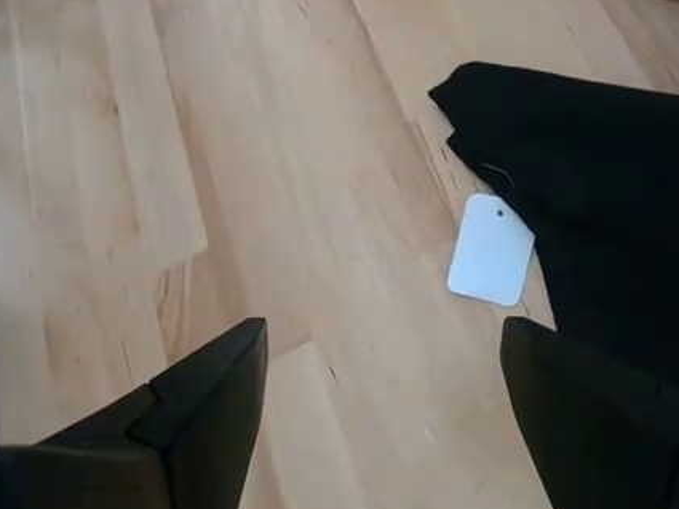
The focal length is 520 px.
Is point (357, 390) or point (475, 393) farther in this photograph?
point (357, 390)

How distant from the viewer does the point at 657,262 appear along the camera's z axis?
22.5 centimetres

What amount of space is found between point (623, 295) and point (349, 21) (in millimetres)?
224

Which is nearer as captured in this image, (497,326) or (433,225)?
(497,326)

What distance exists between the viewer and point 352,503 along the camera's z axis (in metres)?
0.254

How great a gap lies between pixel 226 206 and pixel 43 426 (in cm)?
18.8

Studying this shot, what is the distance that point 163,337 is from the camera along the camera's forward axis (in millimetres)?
319

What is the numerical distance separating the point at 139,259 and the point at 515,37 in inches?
10.38

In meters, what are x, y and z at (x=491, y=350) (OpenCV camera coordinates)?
(0.072, 0.045, 0.246)

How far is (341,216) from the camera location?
11.51 inches

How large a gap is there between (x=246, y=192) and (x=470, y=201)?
0.137 meters

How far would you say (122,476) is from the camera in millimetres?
49

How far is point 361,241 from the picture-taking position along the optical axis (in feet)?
0.932

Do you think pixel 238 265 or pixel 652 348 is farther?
pixel 238 265

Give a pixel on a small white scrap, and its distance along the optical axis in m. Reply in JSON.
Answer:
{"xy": [491, 252], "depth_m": 0.255}

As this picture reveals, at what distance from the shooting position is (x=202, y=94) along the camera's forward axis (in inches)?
13.97

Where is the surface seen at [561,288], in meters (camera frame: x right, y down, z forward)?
(0.103, 0.015, 0.239)

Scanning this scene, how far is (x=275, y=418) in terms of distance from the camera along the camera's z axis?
0.917 feet
